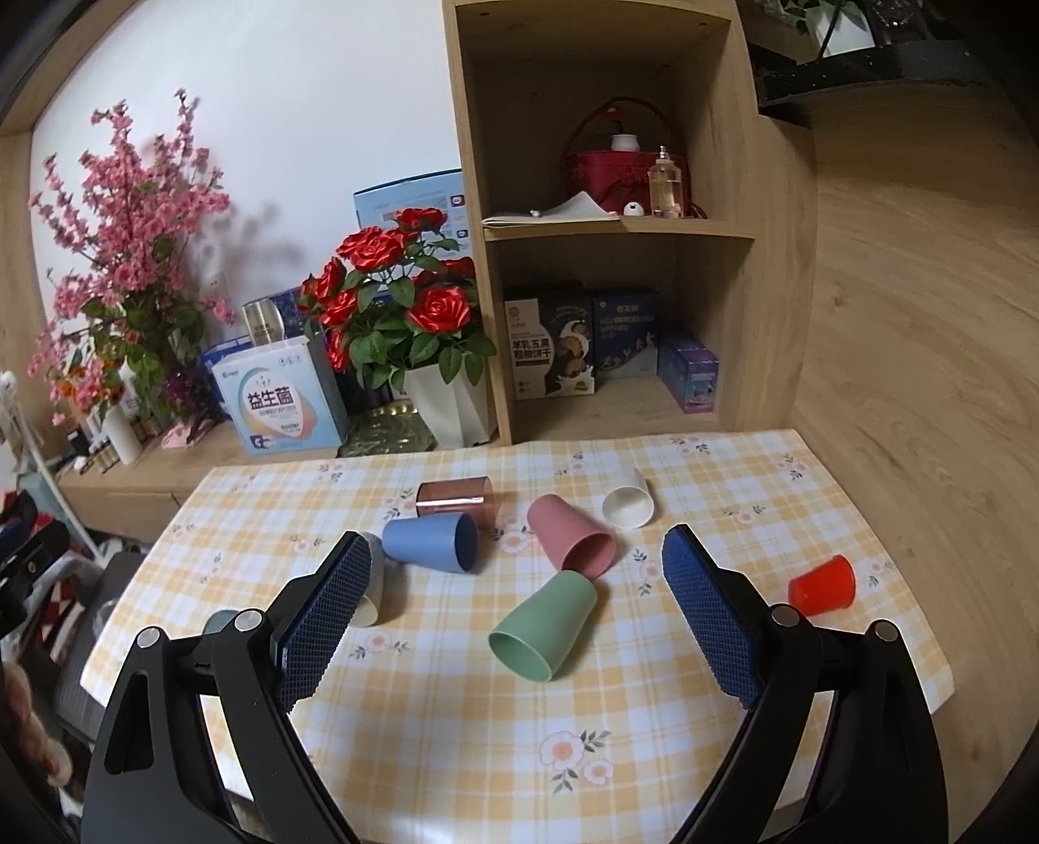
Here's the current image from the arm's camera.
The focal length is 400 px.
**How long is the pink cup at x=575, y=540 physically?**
It's 12.0 cm long.

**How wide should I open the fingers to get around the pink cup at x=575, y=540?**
Approximately 6.4 cm.

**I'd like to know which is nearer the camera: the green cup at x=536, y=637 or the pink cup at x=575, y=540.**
The green cup is closest.

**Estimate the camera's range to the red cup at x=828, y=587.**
About 31.0 cm from the camera.

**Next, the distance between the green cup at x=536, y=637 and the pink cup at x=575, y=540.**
That's roughly 12.0 cm.

